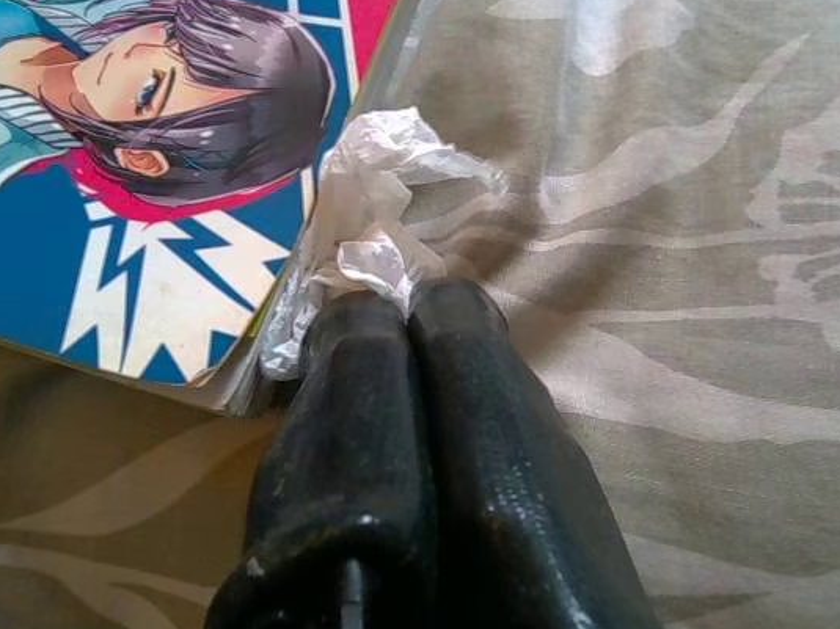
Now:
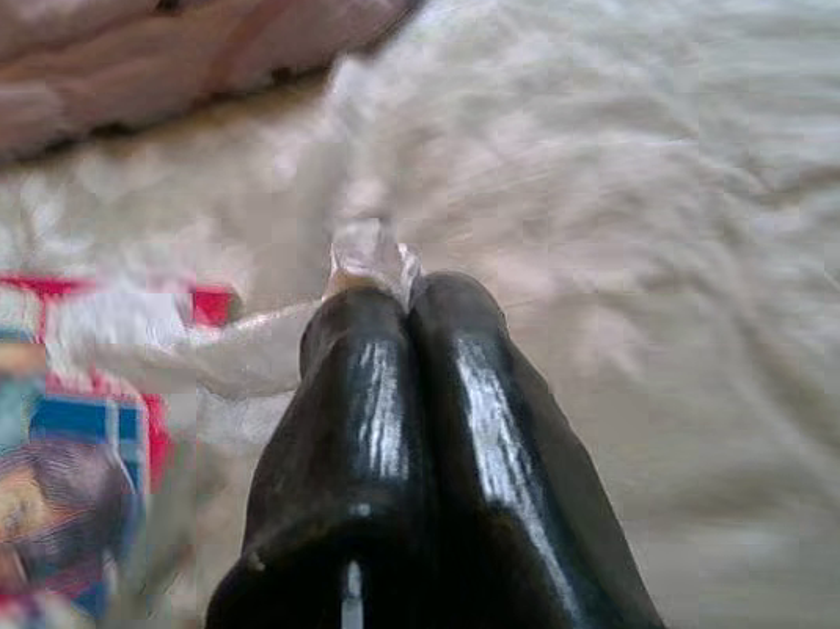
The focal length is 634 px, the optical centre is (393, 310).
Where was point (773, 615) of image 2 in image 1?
out of view
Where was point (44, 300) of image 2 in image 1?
out of view
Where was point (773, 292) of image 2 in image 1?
out of view
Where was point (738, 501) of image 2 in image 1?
out of view
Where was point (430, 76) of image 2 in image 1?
out of view
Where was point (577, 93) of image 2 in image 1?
out of view
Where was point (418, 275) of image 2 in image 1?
moved
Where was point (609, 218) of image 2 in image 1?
out of view
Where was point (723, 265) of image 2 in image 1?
out of view
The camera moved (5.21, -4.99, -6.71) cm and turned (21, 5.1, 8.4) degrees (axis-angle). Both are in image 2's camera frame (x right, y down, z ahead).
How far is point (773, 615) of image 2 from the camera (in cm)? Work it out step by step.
Same point in image 1: out of view, so can't triangulate
Depth ≈ 17.5 cm
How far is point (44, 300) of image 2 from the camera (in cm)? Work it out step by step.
Same point in image 1: out of view, so can't triangulate
Depth ≈ 24.8 cm
